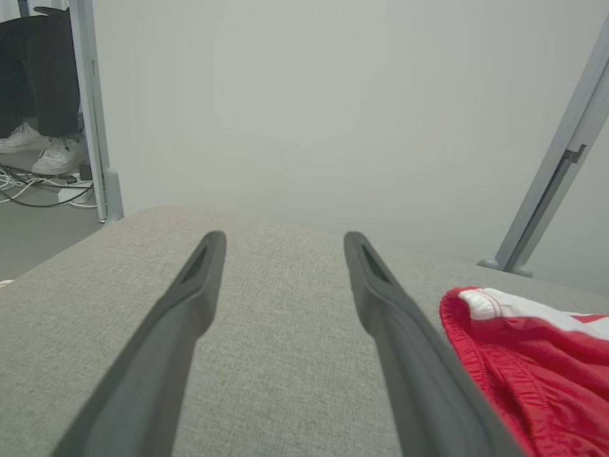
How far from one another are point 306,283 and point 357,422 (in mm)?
137

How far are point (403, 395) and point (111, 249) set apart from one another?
0.357m

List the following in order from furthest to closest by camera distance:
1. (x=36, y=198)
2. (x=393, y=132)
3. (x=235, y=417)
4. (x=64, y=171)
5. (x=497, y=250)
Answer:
1. (x=64, y=171)
2. (x=36, y=198)
3. (x=497, y=250)
4. (x=393, y=132)
5. (x=235, y=417)

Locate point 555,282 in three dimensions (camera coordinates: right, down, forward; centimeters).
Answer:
(53.9, 11.5, 67.7)

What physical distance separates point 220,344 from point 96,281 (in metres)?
0.143

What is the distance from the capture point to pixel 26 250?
2.967 ft

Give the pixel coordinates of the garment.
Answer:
[573,362]

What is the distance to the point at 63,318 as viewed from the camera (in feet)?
0.781

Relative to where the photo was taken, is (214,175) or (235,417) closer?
(235,417)

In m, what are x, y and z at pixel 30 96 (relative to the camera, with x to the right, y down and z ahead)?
(-1.222, -0.588, 1.296)

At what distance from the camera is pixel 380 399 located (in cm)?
21.3

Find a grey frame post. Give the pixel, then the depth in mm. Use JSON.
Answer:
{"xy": [573, 146], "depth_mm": 561}

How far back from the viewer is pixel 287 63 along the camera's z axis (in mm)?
607

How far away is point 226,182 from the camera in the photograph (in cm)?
76.2

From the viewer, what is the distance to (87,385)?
19.4 centimetres

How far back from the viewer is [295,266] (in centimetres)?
33.9

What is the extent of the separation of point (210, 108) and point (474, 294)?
2.154 ft

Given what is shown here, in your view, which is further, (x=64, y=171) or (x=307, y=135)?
(x=64, y=171)

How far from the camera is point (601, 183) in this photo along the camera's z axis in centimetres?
57.2
